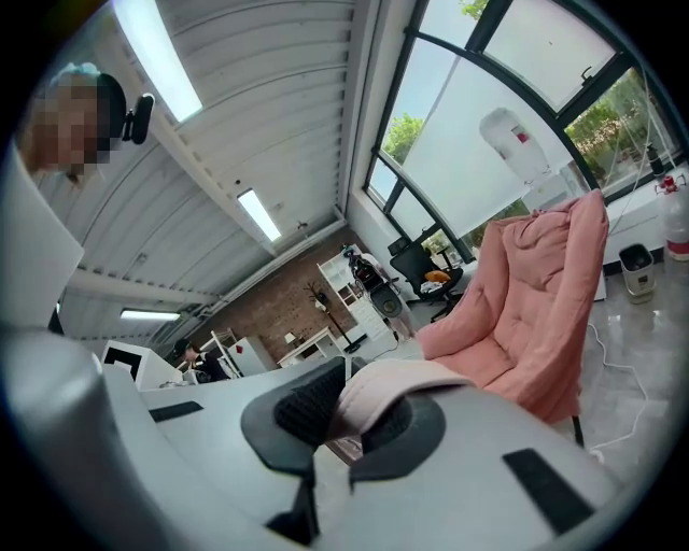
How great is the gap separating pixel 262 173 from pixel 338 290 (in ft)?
8.542

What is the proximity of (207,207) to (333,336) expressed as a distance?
10.297 feet

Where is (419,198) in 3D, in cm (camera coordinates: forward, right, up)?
(209.2, 101.7, 115.6)

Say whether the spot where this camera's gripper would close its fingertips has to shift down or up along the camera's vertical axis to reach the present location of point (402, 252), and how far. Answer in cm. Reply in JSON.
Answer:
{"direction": "up", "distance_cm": 43.2}

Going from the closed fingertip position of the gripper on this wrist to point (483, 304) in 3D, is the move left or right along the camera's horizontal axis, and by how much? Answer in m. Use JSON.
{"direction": "right", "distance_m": 0.639}

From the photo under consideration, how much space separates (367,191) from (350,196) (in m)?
0.373

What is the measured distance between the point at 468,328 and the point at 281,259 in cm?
357.1

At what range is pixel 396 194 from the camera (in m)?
2.442

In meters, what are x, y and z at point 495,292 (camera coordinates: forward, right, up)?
(0.580, 0.656, -0.057)

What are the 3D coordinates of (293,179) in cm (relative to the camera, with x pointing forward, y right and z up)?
(224.1, -85.1, 155.8)

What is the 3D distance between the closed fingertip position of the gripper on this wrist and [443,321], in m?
0.844

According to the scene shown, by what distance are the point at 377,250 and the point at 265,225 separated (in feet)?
7.876

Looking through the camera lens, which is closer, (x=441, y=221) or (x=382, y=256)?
(x=441, y=221)

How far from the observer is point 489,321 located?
1.972ft

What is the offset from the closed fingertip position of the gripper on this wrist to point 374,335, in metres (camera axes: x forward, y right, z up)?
(3.057, 0.528, -1.072)

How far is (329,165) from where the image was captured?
2.443 meters

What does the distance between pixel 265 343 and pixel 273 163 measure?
3652 millimetres

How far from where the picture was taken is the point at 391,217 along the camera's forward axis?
2968 millimetres

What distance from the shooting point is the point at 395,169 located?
83.23 inches

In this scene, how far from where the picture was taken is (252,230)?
2.396 m

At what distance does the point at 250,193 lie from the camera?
5.200ft

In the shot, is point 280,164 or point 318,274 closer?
point 280,164

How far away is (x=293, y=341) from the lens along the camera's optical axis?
3487 mm

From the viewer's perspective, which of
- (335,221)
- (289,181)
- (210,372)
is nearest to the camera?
(210,372)

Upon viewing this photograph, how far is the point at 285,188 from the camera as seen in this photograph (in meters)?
2.322

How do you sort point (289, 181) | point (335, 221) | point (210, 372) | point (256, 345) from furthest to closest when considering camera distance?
point (335, 221) > point (256, 345) > point (289, 181) > point (210, 372)
